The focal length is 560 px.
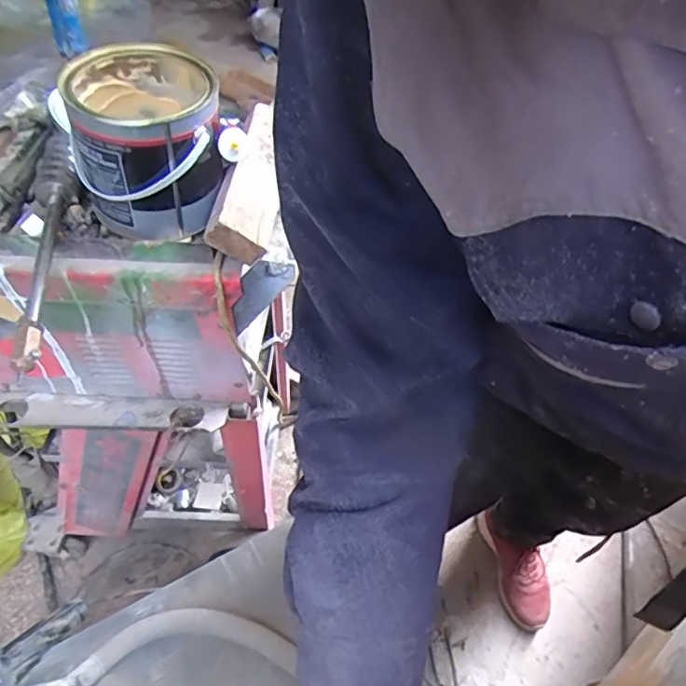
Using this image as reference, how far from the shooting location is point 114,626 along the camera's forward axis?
0.87m

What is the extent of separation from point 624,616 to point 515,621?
9.99 inches

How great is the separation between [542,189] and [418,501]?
235 millimetres

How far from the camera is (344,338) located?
0.33 metres

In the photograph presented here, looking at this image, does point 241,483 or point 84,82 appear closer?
point 84,82

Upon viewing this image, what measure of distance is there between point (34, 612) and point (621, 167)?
4.636 feet

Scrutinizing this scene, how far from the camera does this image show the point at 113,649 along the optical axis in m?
0.81

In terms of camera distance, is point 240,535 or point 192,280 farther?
point 240,535

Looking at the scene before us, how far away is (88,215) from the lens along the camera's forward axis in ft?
2.19

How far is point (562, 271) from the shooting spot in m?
0.25

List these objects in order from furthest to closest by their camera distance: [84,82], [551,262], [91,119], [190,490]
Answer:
[190,490] > [84,82] > [91,119] > [551,262]

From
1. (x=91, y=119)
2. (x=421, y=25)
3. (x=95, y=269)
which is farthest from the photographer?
(x=95, y=269)

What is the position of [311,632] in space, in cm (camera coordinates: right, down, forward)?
(-2.1, 19.7, 38.1)

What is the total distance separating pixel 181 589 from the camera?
0.89 metres

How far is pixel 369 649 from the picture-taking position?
366mm

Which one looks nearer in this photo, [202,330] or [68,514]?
[202,330]

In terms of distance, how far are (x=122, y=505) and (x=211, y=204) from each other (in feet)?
2.26

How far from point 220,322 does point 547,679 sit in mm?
1055

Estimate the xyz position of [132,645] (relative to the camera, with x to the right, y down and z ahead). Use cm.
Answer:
(-30.8, 44.3, 81.9)

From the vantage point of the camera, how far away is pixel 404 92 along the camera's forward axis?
19.8 centimetres

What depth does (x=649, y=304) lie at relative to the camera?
0.786 ft

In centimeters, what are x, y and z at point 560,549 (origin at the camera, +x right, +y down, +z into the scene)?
(50.8, 48.2, 130.4)

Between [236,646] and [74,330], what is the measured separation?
0.52 metres
